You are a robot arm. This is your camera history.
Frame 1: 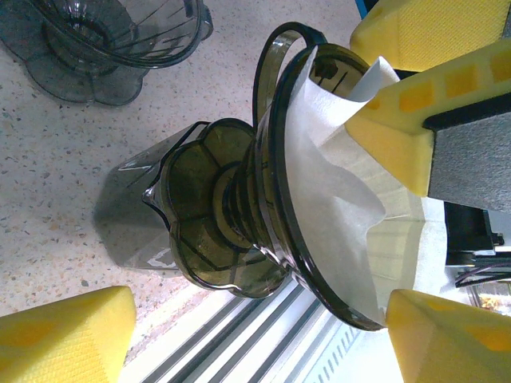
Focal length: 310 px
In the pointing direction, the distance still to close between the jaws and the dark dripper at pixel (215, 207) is 0.07 m.
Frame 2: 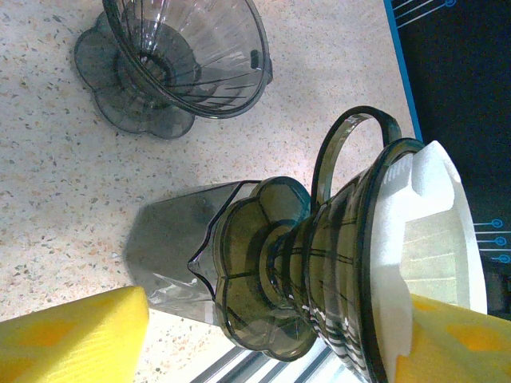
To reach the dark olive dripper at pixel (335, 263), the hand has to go right.
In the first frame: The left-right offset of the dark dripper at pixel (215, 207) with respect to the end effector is 0.02 m left.
